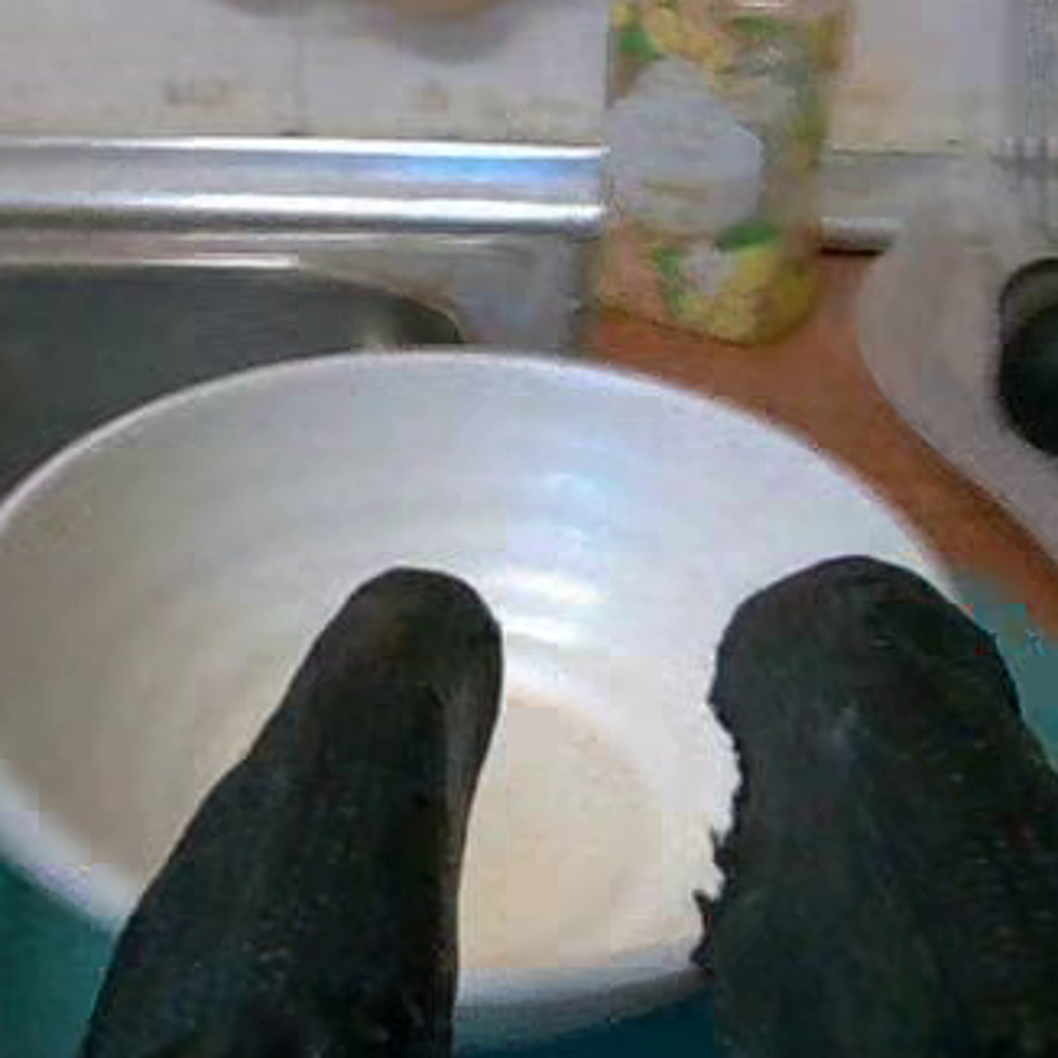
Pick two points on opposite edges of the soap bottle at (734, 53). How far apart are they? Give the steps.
True size ~ 7.8 cm
Edges: (612, 40), (837, 65)
Apparent size = sqrt((837 - 612)**2 + (65 - 40)**2) = 226 px
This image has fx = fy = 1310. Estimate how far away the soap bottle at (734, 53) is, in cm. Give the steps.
Distance = focal length * true size / apparent size = 1310 * 7.8 / 226 = 45.2 cm
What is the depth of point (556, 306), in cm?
49.4
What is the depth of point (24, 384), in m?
0.570
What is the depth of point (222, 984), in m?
0.061
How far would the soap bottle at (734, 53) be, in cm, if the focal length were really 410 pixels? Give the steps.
Distance = focal length * true size / apparent size = 410 * 7.8 / 226 = 14.2 cm
